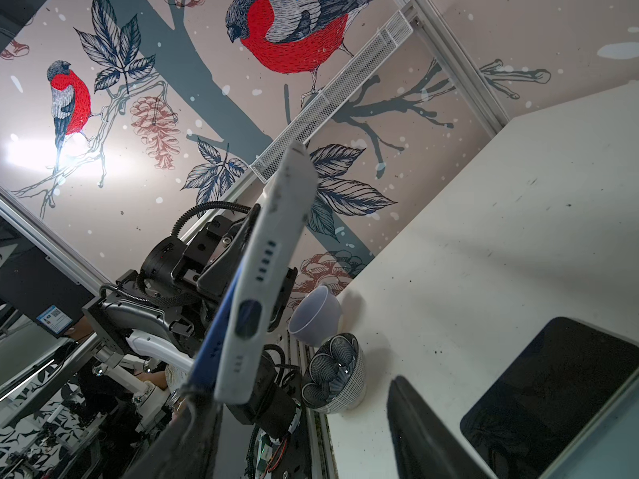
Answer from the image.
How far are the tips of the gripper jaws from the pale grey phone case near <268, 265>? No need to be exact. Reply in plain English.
Around 2 inches to the pale grey phone case near <268, 265>.
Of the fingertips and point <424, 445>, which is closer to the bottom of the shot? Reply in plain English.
Point <424, 445> is closer to the bottom edge than the fingertips.
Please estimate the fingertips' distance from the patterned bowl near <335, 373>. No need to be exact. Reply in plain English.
Around 15 inches to the patterned bowl near <335, 373>.
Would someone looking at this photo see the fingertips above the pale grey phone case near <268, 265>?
No.
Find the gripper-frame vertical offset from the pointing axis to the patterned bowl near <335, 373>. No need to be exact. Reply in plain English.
For the arm to point straight at the patterned bowl near <335, 373>, its up/down shift in the end effector's frame is 12 inches down.
